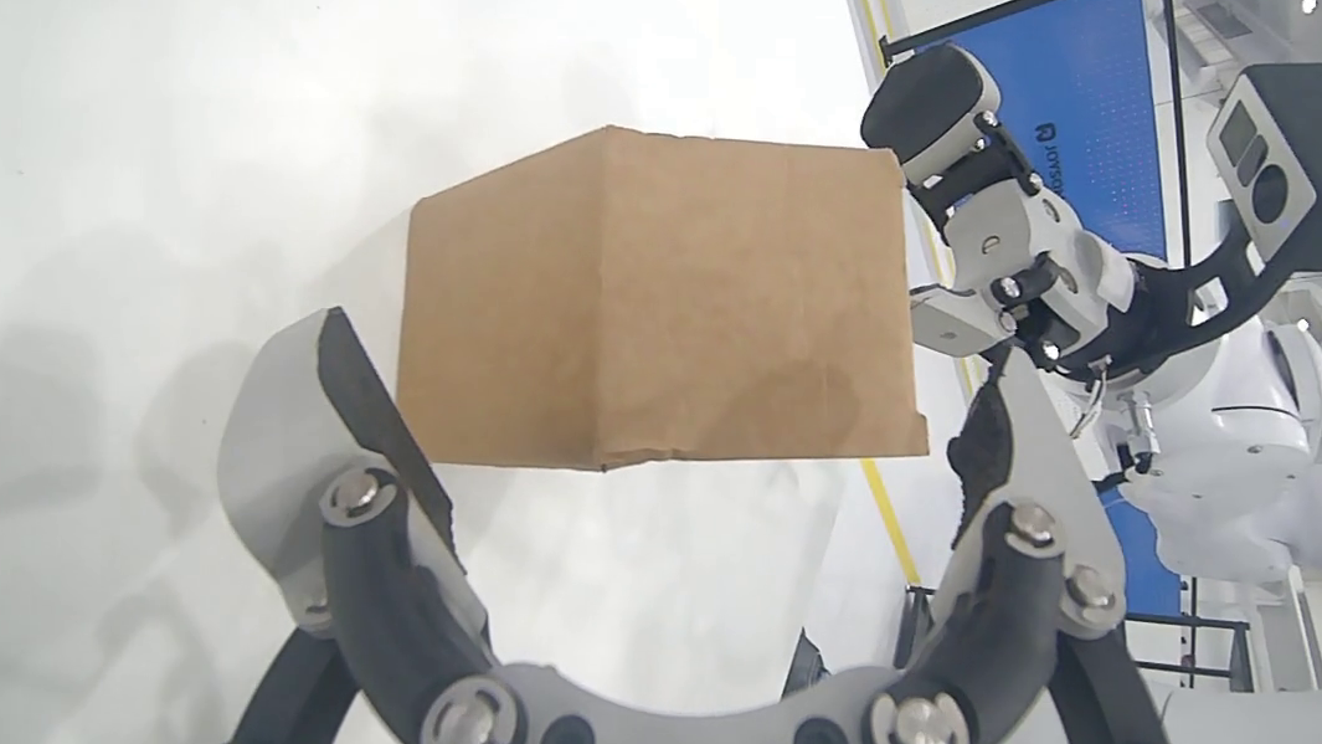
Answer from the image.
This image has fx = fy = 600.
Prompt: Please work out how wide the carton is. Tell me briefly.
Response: The carton measures 7.7 cm across.

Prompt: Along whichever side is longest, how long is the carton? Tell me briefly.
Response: At full length, the carton measures close to 14.5 cm.

